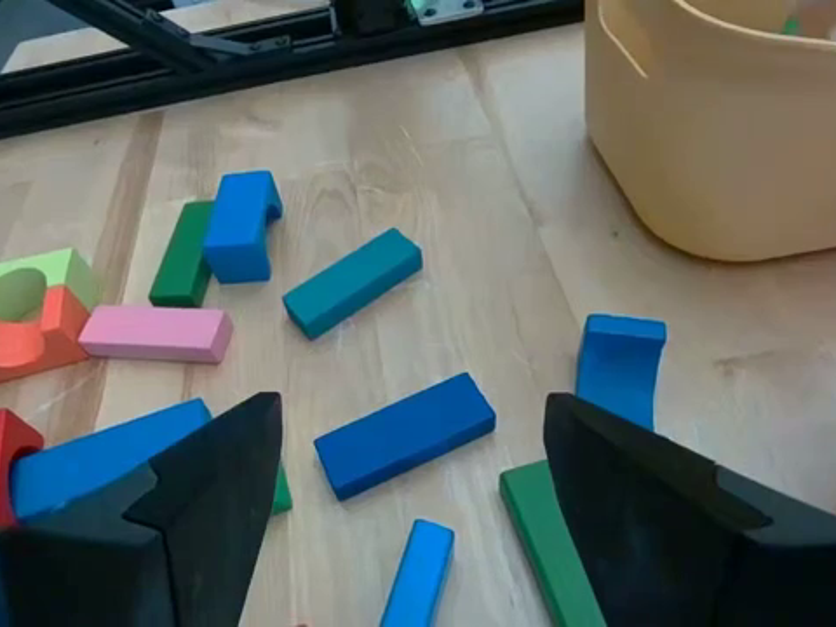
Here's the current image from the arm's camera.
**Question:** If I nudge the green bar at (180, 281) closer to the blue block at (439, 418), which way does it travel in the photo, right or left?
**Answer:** Right.

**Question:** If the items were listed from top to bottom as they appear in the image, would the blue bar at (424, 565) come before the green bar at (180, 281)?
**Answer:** No.

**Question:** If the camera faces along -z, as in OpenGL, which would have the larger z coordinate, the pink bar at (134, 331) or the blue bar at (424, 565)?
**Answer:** The blue bar.

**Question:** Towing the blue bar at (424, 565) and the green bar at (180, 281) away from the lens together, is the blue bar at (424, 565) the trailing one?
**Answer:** Yes.

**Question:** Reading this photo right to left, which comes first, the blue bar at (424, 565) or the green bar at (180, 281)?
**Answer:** The blue bar.

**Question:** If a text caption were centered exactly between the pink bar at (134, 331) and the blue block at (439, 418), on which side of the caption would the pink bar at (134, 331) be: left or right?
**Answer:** Left.

